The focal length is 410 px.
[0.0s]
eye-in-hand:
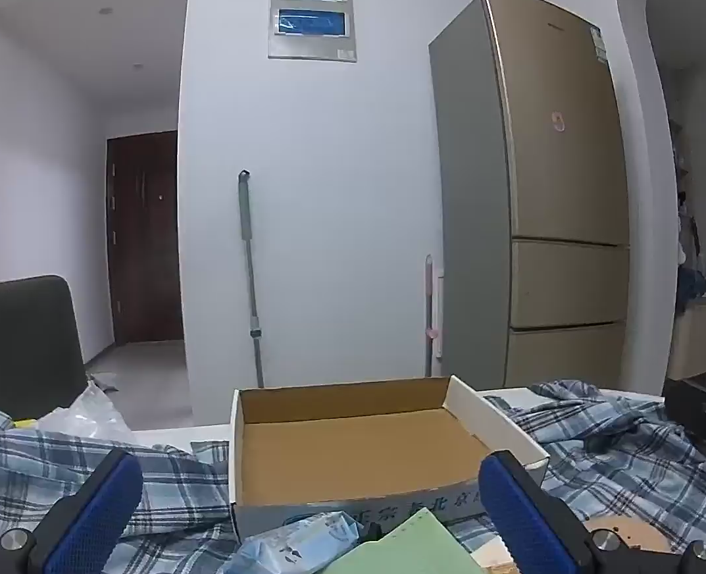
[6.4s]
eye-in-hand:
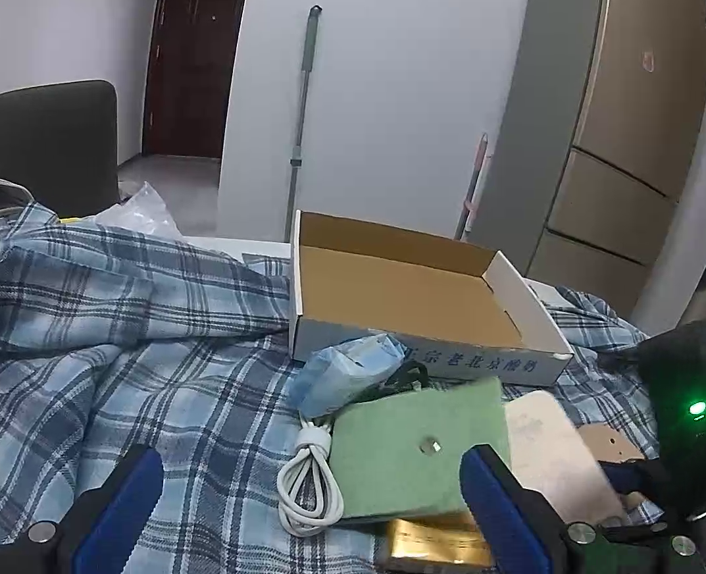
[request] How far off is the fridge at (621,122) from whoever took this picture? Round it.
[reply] 34 inches
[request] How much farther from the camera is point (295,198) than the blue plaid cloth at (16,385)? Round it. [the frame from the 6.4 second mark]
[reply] 48 inches
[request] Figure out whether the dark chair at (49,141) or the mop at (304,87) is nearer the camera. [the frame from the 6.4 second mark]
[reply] the dark chair
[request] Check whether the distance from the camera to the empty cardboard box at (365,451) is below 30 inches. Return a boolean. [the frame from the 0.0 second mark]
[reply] true
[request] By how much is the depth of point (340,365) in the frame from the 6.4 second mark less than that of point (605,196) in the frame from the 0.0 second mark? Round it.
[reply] 34 inches
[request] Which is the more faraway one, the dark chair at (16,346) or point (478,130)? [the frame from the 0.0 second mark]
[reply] point (478,130)
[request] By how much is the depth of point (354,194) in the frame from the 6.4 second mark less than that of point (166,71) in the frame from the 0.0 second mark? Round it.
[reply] 51 inches
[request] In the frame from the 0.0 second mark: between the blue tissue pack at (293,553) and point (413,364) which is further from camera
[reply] point (413,364)
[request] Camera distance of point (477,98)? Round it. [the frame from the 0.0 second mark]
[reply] 44 inches
